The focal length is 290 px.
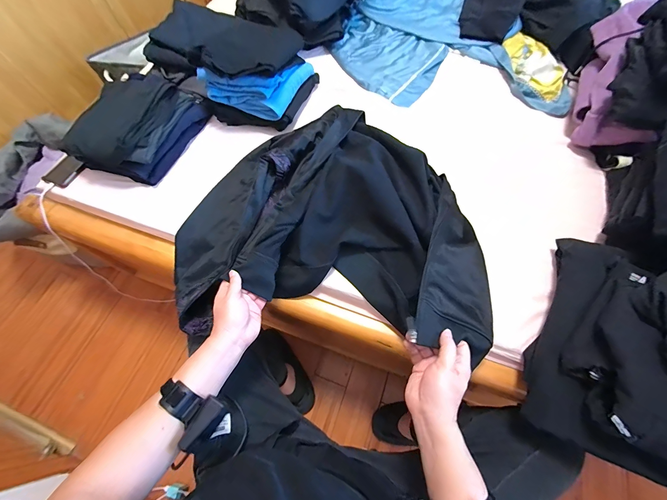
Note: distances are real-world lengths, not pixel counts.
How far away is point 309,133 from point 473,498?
68.3 centimetres

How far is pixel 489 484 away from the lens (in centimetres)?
46.9

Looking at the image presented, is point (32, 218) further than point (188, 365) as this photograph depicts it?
Yes

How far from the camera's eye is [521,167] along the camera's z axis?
2.378 feet

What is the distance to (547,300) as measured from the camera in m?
0.543

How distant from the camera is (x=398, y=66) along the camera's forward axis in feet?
2.861

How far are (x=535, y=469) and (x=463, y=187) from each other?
22.46 inches

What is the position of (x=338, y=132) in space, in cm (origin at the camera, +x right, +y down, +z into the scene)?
(1.1, -27.0, 66.3)

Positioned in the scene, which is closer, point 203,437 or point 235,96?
point 203,437

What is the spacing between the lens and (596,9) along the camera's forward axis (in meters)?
0.761

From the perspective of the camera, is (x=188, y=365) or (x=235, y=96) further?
(x=235, y=96)

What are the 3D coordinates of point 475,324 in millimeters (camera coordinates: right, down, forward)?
(240, 126, 488)

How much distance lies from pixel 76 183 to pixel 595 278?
113.1cm

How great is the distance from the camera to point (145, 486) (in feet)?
1.185

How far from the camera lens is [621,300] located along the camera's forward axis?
0.431 metres

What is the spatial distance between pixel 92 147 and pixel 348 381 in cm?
96.1

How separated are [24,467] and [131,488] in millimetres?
826

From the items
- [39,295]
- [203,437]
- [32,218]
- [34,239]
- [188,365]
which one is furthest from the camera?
[39,295]

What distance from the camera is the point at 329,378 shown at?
3.286 ft

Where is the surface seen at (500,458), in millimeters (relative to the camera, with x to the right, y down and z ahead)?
(280, 349, 482)

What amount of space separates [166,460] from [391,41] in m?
1.168

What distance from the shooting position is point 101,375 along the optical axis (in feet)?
3.350

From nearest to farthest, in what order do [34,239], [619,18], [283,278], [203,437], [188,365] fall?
[203,437], [188,365], [283,278], [619,18], [34,239]
